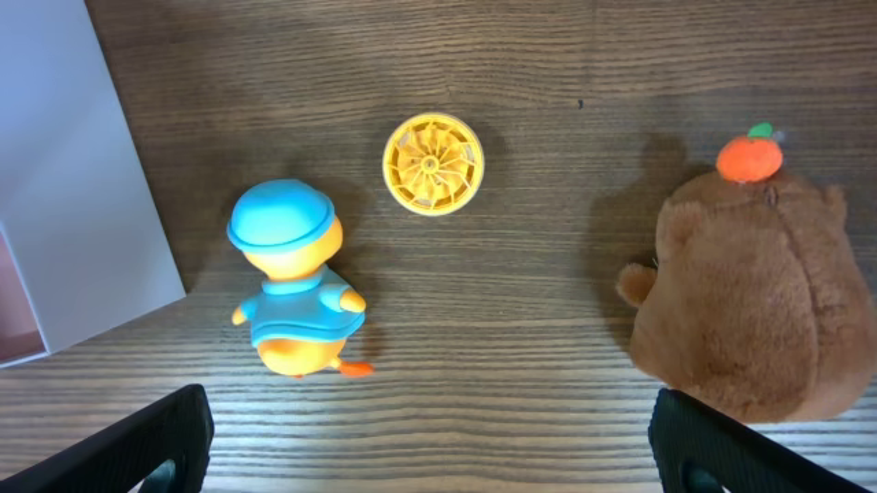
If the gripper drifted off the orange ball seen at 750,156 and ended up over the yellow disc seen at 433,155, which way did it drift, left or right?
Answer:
left
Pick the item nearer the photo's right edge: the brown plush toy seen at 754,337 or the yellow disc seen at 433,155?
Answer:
the brown plush toy
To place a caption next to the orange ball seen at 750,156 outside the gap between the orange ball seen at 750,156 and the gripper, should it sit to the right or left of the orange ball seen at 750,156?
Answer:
right
